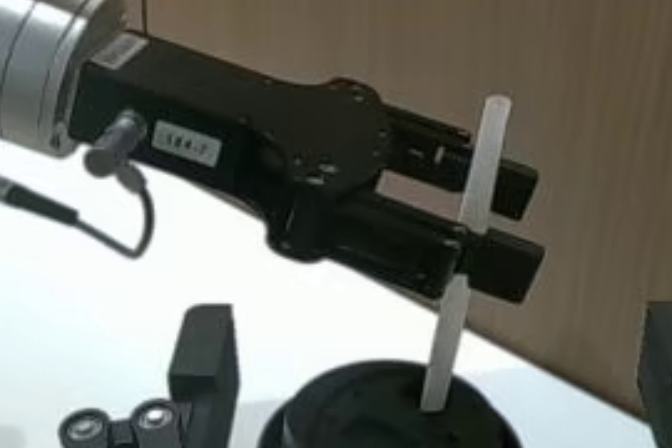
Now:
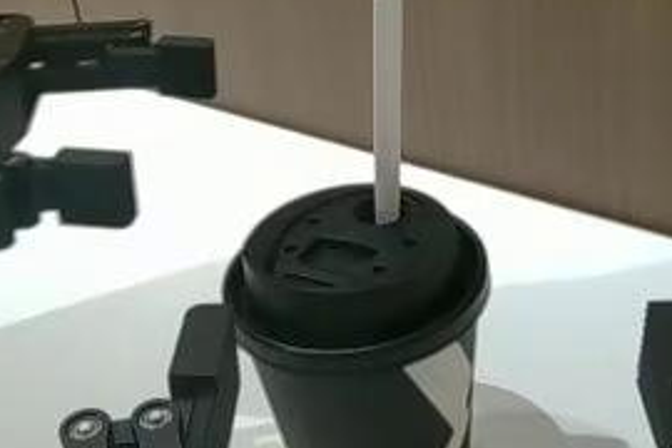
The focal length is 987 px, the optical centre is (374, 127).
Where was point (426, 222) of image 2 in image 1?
[470, 416]
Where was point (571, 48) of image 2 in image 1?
[631, 244]
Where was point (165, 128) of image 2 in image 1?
[212, 234]
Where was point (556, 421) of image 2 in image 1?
out of view
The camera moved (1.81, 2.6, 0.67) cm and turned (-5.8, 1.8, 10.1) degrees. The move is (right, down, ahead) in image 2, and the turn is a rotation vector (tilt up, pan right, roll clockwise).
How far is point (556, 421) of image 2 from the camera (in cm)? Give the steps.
In image 1: out of view, so can't triangulate
Depth ≈ 39.4 cm
